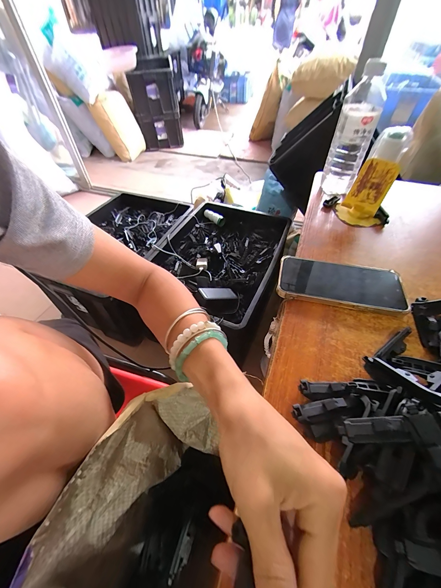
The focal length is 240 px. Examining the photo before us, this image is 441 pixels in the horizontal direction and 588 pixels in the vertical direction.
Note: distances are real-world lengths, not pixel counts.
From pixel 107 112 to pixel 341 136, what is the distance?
243.8 centimetres

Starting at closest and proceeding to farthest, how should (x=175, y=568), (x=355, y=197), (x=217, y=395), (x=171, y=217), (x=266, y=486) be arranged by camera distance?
(x=266, y=486), (x=217, y=395), (x=175, y=568), (x=355, y=197), (x=171, y=217)

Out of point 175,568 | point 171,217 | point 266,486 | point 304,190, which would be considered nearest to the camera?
point 266,486

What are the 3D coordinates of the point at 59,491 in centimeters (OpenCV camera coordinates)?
(-12.3, 15.0, 18.1)

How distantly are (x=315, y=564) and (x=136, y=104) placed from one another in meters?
2.974

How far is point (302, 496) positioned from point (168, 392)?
159 mm

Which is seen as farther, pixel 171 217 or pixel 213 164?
pixel 213 164

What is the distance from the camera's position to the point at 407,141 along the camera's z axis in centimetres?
47.9

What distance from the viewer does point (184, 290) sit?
28.3 centimetres

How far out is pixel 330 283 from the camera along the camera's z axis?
0.341m

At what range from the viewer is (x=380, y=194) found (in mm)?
419

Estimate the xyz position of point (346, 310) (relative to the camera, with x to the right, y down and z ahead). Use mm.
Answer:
(171, 22, 323)

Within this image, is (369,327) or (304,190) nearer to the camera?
(369,327)

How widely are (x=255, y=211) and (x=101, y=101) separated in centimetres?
204.5

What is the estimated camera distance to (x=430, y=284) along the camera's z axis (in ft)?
1.172

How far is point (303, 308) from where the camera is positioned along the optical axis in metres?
0.325

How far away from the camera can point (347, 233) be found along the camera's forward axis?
0.441 metres

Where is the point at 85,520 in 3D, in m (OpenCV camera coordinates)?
(-0.121, 0.203, 0.213)

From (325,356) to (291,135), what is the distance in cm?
104.8

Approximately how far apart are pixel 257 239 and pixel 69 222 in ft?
2.758

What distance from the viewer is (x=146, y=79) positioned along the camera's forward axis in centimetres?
212.7

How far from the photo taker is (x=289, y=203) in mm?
1014

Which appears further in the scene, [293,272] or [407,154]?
[407,154]
